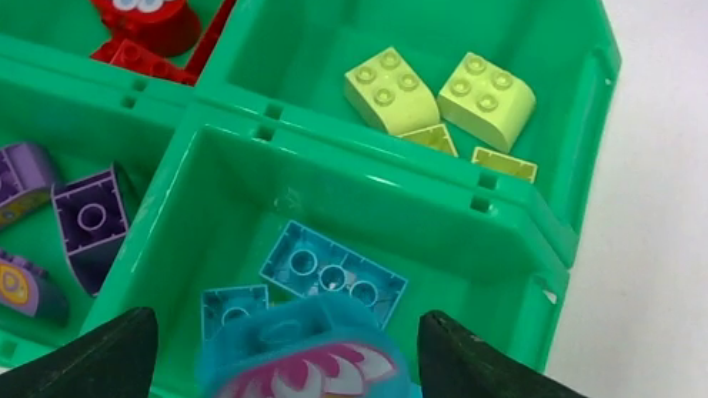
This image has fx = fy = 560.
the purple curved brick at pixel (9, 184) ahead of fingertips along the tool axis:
5 inches
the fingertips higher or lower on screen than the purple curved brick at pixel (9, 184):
Lower
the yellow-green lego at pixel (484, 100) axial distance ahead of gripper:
6 inches
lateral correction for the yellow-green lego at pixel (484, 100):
Right
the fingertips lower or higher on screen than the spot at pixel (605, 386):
Higher
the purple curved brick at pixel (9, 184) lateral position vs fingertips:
6 inches left
